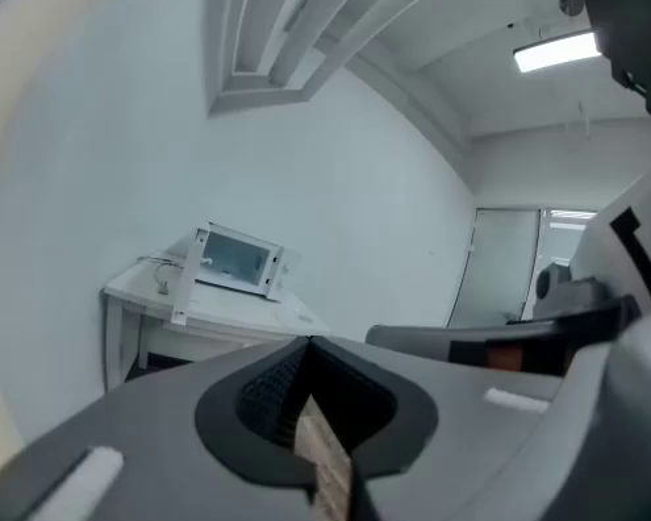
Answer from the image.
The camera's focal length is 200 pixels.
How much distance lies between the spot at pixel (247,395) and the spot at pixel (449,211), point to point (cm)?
About 260.9 cm apart.
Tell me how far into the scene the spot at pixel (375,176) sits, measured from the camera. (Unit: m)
1.473 m from the camera.
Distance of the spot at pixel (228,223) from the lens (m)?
Around 1.017 m.
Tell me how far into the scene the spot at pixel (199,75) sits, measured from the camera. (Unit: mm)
That's 482 mm.
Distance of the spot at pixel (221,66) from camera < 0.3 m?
no
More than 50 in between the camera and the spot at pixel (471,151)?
yes
